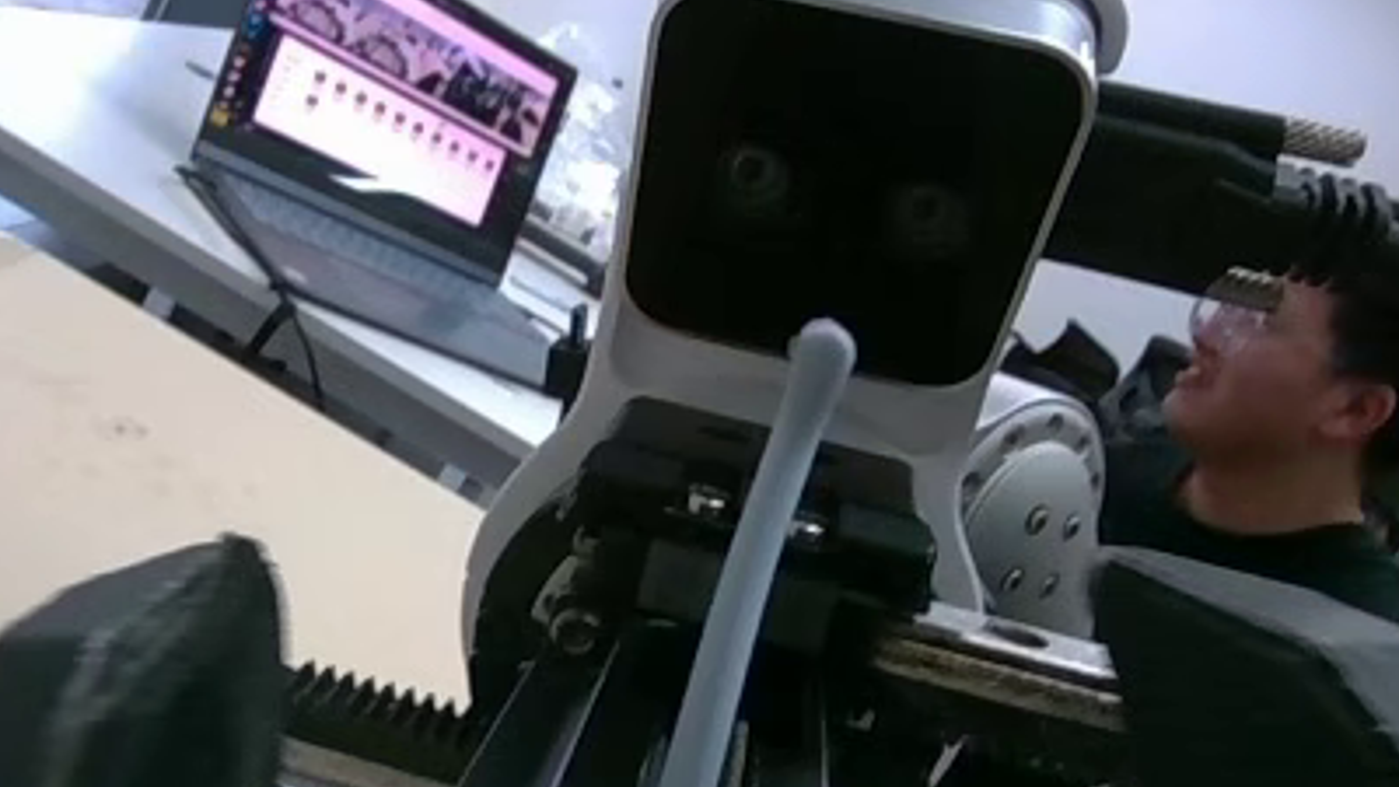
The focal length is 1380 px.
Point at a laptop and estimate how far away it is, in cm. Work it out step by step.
Position in the image: (379, 127)
Endpoints: (222, 69), (532, 190)
Apparent size = √((532 - 222)² + (190 - 69)²) = 333 px
Actual size ≈ 30.8 cm
Depth = focal length × actual size / apparent size = 1380 × 30.8 / 333 = 127.6 cm
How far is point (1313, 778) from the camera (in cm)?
7.1
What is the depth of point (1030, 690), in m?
0.137
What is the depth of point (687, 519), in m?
0.140
